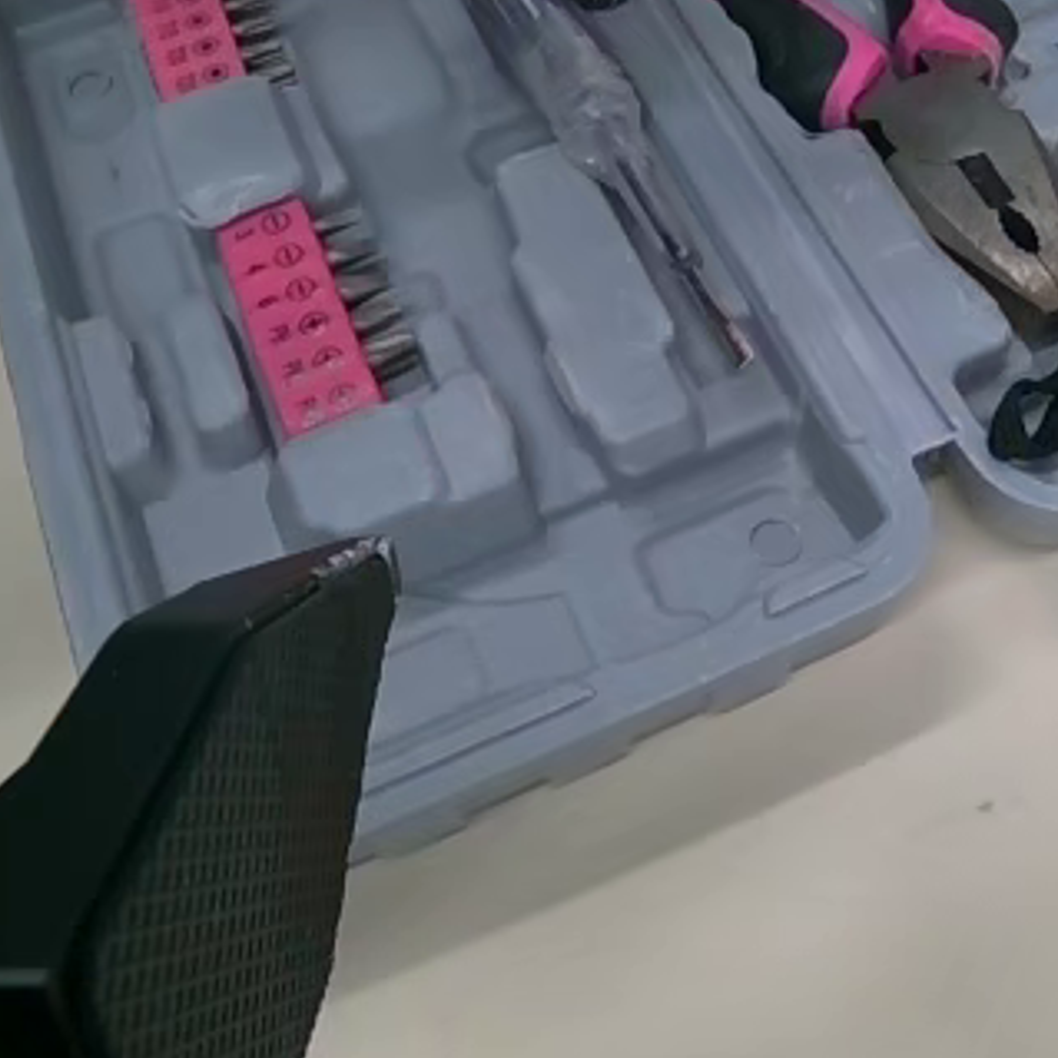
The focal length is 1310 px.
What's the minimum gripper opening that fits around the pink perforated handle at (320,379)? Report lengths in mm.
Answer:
roughly 15 mm
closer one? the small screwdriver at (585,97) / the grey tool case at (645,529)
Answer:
the grey tool case
